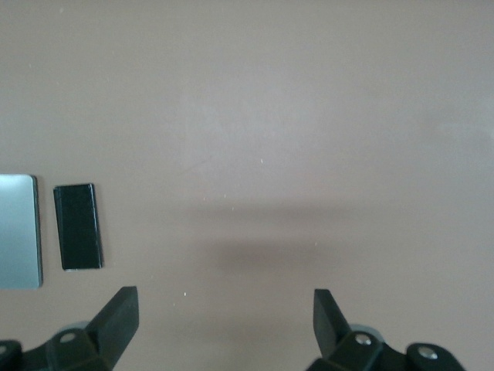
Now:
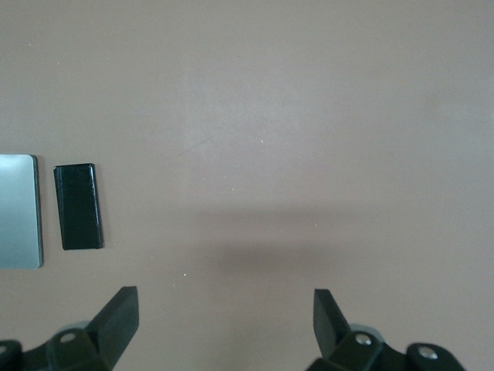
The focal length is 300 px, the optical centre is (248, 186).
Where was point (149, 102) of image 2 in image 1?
[149, 122]
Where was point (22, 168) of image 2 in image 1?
[22, 188]
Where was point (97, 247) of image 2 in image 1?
[97, 267]
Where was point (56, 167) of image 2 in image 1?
[56, 187]
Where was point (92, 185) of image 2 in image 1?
[91, 205]
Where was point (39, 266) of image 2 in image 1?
[39, 286]
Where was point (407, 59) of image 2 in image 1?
[406, 78]
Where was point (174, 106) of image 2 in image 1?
[173, 126]
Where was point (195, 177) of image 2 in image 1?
[195, 197]
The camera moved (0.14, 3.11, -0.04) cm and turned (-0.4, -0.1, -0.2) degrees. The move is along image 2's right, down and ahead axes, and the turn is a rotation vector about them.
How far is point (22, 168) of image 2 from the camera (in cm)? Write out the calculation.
In image 1: (22, 188)
Lens distortion: small
Without the rotation = (22, 188) rotated by (0.4, 0.1, 0.2) degrees = (23, 185)
Disparity in y = 185 - 168 = 17 px
Pixels from centre = 185 - 186 = -1 px
Depth = (focal length × move down - pixels from centre × move ahead) / disparity = (300 × 3.11 - (-1) × (-0.04)) / 17 = (933 - 0.04) / 17 = 932.96 / 17 = 54.9 cm
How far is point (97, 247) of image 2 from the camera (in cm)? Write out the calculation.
In image 1: (97, 267)
Lens distortion: small
Without the rotation = (97, 267) rotated by (0.4, 0.1, 0.2) degrees = (98, 264)
Disparity in y = 264 - 247 = 17 px
Pixels from centre = 264 - 186 = 78 px
Depth = (focal length × move down - pixels from centre × move ahead) / disparity = (300 × 3.11 - 78 × (-0.04)) / 17 = (933 - (-3.12)) / 17 = 936.12 / 17 = 55.1 cm
